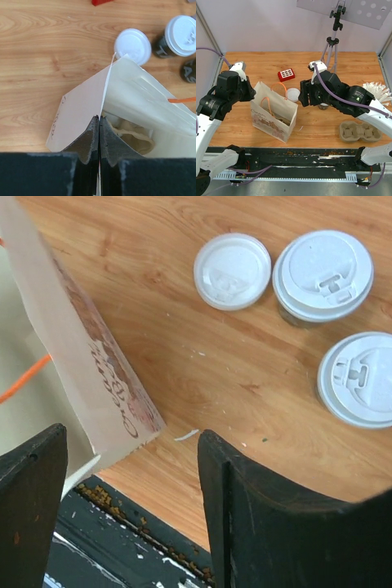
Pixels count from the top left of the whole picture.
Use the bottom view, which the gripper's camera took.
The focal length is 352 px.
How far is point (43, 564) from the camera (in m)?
0.116
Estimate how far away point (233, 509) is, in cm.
8.5
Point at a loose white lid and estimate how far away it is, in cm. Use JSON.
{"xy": [233, 269], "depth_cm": 43.0}
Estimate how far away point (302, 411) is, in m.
0.421
